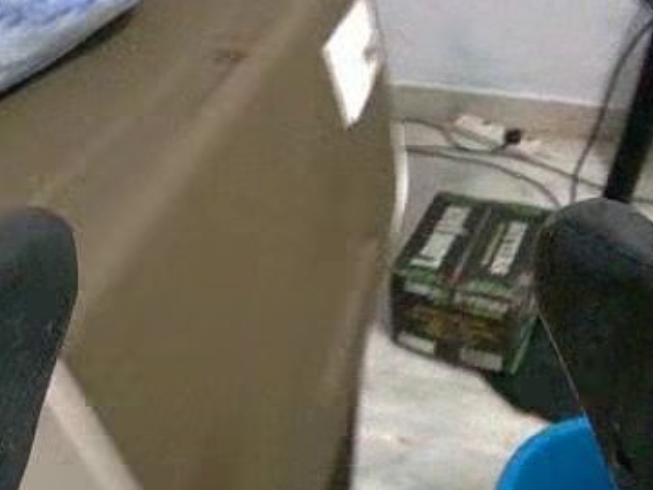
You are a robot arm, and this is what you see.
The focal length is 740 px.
Operator: Which is the more faraway one, the spot at column 499, row 316 or the spot located at column 224, row 167?
Robot: spot at column 499, row 316
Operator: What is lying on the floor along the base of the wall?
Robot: Dark cables are lying on the floor next to the wall.
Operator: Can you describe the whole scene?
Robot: A large brown surface fills much of the left and middle of the view, with a bit of blue and white material at the top left corner. To the right is a pale floor with a dark and green box, some cables near a white wall, and part of a round blue object at the bottom. Two dark gripper fingers show at the left and right edges.
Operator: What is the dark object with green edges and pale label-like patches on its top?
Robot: It looks like a box or carton with printed panels.
